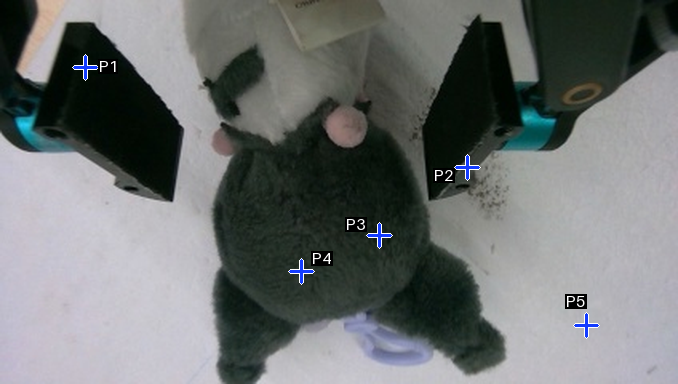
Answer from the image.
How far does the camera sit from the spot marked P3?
85 mm
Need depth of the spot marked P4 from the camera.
87 mm
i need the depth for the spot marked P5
143 mm
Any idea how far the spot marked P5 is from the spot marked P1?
187 mm
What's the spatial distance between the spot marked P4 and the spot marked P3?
21 mm
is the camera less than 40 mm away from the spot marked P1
nope
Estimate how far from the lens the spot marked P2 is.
79 mm
